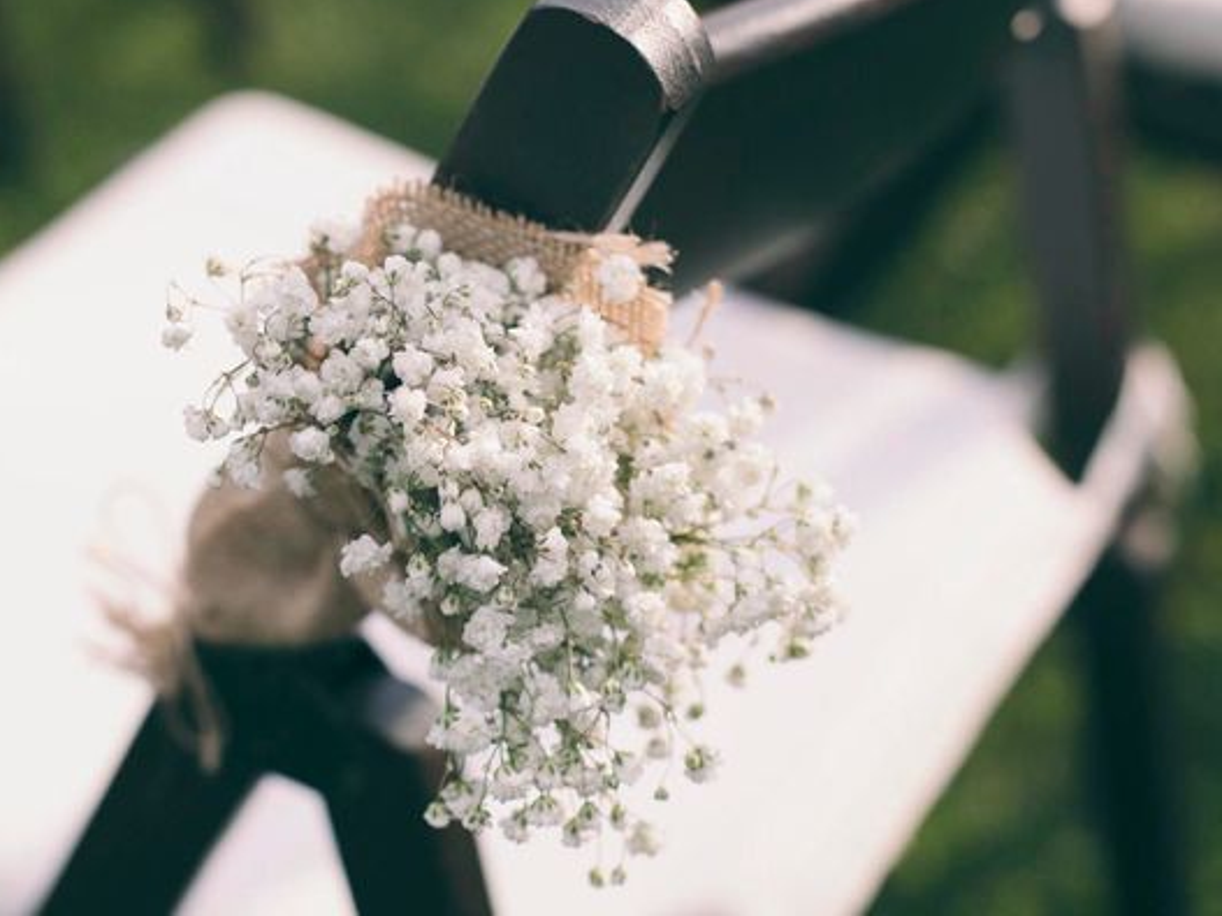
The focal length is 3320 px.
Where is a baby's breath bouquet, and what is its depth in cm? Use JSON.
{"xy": [527, 506], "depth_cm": 84.0}
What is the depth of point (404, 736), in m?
0.941
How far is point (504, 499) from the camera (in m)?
0.847
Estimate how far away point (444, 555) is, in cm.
84.7
